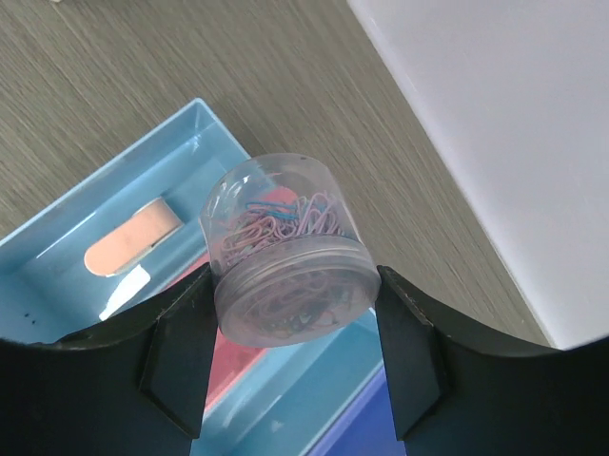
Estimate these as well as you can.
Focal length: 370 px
Input: In this image, which is closer: pixel [581, 26] or pixel [317, 382]?
Output: Pixel [581, 26]
Input: In this image, which is closer: pixel [140, 388] or pixel [14, 268]?
Output: Pixel [140, 388]
Input: In this image, which is closer: pixel [131, 136] or pixel [126, 377]?
Output: Pixel [126, 377]
Input: Compute the depth of pixel [9, 310] in camera coordinates. Answer in millimetres.
Output: 219 mm
Input: How far is pixel [581, 26] located from pixel [131, 136]? Answer in millimetres.
Output: 310 mm
Input: Judging from the image, how far is pixel [317, 382] from pixel [140, 388]? Answer in millimetres.
Output: 254 mm
